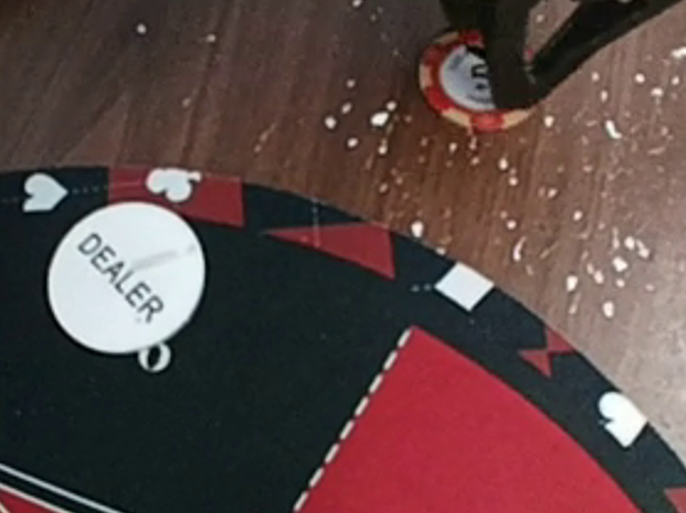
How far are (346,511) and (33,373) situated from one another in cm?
9.9

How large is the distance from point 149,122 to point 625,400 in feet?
0.558

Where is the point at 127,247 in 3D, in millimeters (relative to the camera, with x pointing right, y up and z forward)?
(-63, 3, 240)

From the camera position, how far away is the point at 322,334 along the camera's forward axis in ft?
0.762

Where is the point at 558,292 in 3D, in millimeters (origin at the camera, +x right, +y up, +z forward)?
(63, -9, 239)

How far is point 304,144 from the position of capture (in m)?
0.260

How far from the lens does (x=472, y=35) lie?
267 millimetres

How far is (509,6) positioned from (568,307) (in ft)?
0.294

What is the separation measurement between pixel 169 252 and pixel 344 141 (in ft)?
0.214

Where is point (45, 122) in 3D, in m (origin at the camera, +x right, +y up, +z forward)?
(-0.099, 0.048, 0.267)

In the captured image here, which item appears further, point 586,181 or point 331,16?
point 331,16

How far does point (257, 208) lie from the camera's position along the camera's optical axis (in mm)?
248

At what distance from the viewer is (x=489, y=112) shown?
0.859 feet

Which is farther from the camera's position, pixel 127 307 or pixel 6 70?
pixel 6 70

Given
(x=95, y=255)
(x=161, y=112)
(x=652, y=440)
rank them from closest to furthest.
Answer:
(x=652, y=440) → (x=95, y=255) → (x=161, y=112)

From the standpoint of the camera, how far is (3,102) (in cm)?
27.1

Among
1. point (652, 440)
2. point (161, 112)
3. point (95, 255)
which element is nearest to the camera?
point (652, 440)

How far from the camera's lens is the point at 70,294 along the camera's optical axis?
0.235m

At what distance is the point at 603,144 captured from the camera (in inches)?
10.21

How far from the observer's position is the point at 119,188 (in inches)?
9.94

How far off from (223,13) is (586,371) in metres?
0.169

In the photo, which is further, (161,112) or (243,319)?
(161,112)

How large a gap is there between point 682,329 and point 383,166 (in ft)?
0.336
